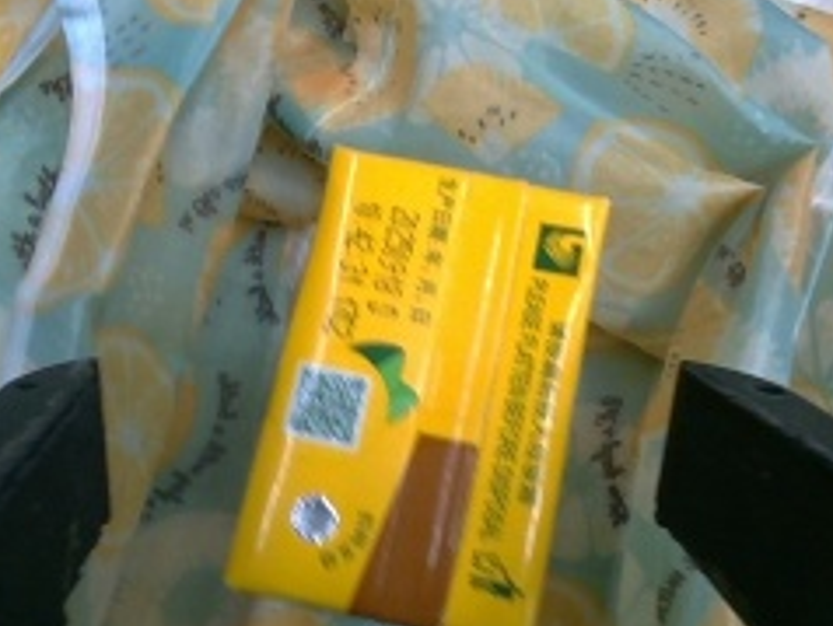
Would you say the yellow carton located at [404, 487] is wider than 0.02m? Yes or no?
yes
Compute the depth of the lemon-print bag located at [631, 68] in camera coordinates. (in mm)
168mm
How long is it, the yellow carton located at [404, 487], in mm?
61mm
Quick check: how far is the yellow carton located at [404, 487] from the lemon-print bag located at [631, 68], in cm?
12.2cm
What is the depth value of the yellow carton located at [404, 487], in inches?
3.9in
